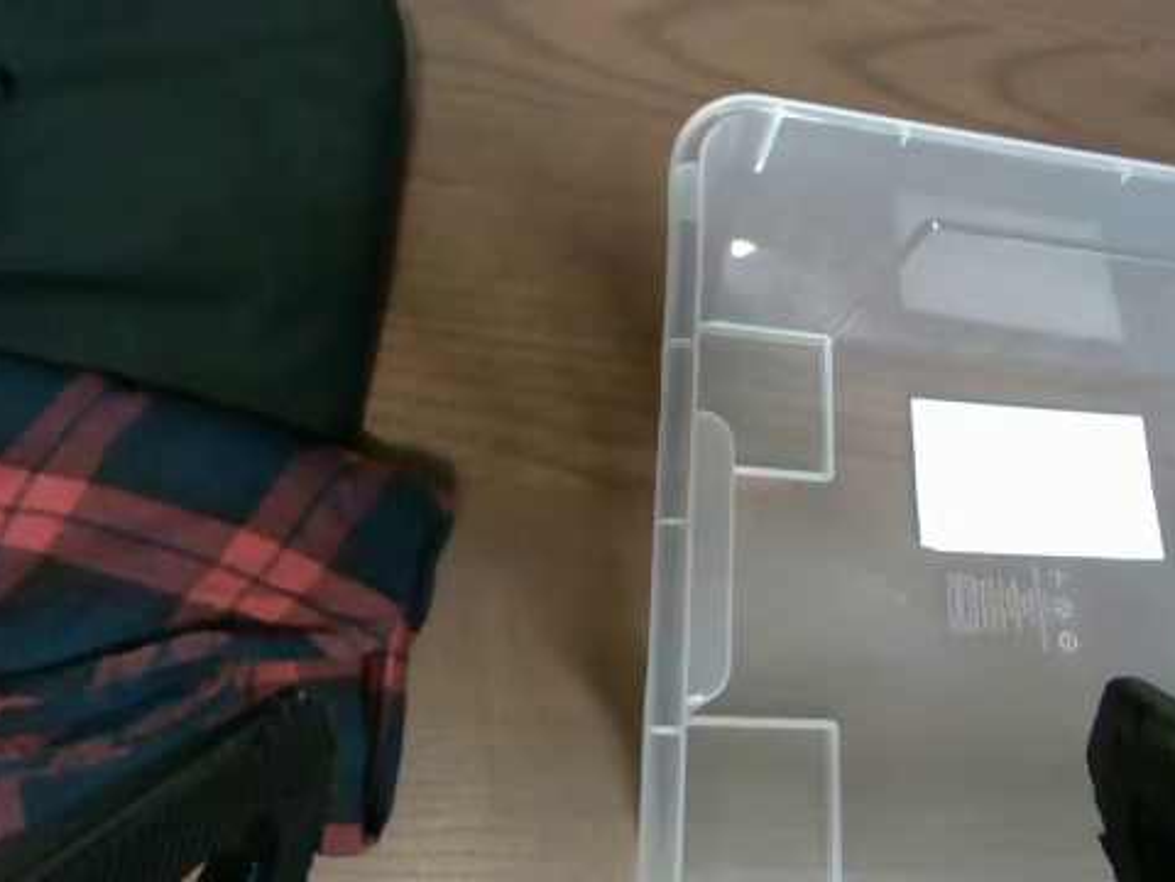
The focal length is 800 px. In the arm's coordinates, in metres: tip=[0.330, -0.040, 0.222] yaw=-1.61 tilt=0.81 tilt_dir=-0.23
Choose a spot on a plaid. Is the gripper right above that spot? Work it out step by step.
Plaid: at (170, 562)
Where the gripper would land: (575, 716)
Offset right in the image ≈ -0.136 m
Offset up in the image ≈ 0.045 m
Image right, in the arm's axes = (cos(yaw), sin(yaw)) = (cos(-1.61), sin(-1.61)) = (-0.039, -0.999)
Image up, in the arm's axes = (-sin(yaw), cos(yaw)) = (0.999, -0.039)
Move = offset right × image right + offset up × image up = -0.136 × (-0.039, -0.999) + 0.045 × (0.999, -0.039) = (0.050, 0.134) m
New position = tip + move = (0.330, -0.040) + (0.050, 0.134) = (0.380, 0.094) m
Distance to move = √(0.050² + 0.134²) = 0.143 m
Lined up (within 0.02 m)? 0.143 ≥ 0.02, so no
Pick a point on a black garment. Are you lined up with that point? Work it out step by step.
Black garment: at (155, 138)
Where the gripper would land: (575, 716)
Offset right in the image ≈ -0.174 m
Offset up in the image ≈ 0.203 m
Image right, in the arm's axes = (cos(yaw), sin(yaw)) = (cos(-1.61), sin(-1.61)) = (-0.039, -0.999)
Image up, in the arm's axes = (-sin(yaw), cos(yaw)) = (0.999, -0.039)
Move = offset right × image right + offset up × image up = -0.174 × (-0.039, -0.999) + 0.203 × (0.999, -0.039) = (0.210, 0.166) m
New position = tip + move = (0.330, -0.040) + (0.210, 0.166) = (0.540, 0.126) m
Distance to move = √(0.210² + 0.166²) = 0.268 m
Lined up (within 0.02 m)? 0.268 ≥ 0.02, so no
